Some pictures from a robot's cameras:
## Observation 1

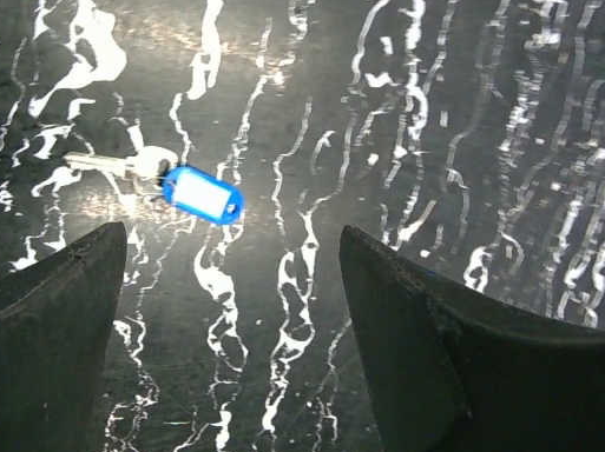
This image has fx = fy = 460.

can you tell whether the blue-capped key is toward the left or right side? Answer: left
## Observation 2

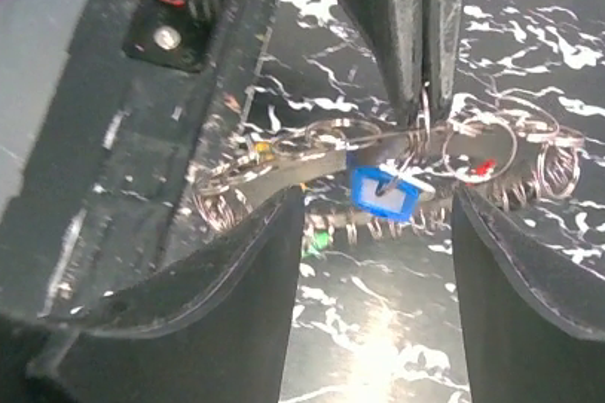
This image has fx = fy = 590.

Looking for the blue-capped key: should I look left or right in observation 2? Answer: right
